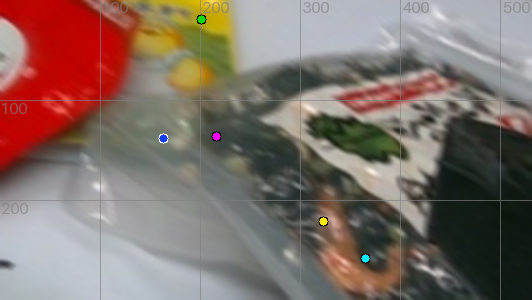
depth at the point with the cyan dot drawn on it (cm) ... 17
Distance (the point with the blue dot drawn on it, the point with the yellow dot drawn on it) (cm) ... 7
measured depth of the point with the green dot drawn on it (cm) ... 32
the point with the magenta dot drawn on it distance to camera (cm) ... 21
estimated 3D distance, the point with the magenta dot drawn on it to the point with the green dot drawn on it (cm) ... 13
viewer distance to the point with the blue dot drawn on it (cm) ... 21
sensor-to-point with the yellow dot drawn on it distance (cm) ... 18
